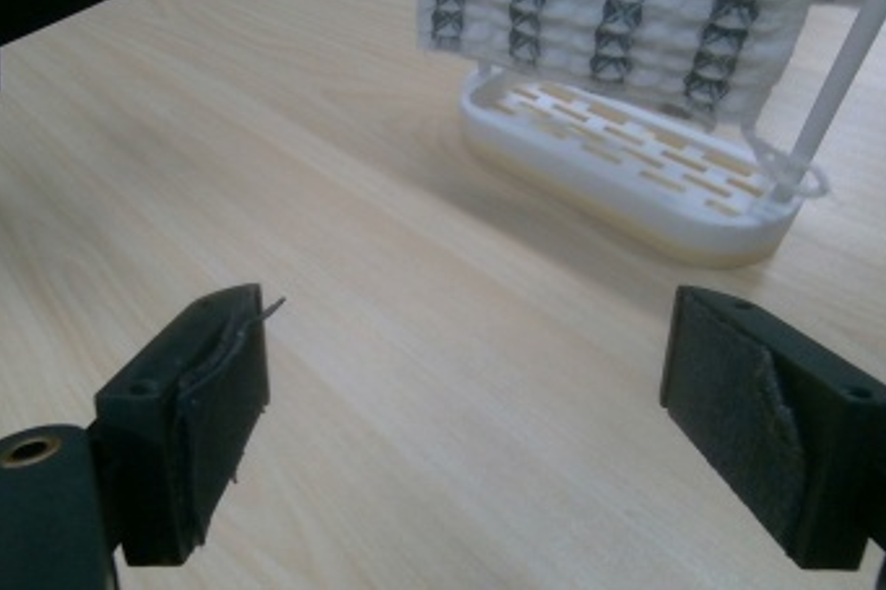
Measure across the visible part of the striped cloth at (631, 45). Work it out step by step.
Real size ≈ 13.8 cm
Edge pixels: (422, 45), (793, 45)
Apparent size = 793 - 422 = 371 px
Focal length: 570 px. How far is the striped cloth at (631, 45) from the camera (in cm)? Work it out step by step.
Depth = focal length * real size / apparent size = 570 * 13.8 / 371 = 21.2 cm
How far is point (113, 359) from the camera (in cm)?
23.9
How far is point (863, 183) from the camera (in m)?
0.252
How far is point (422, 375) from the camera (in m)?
0.216
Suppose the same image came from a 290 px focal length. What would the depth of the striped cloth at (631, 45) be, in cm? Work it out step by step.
Depth = focal length * real size / apparent size = 290 * 13.8 / 371 = 10.8 cm
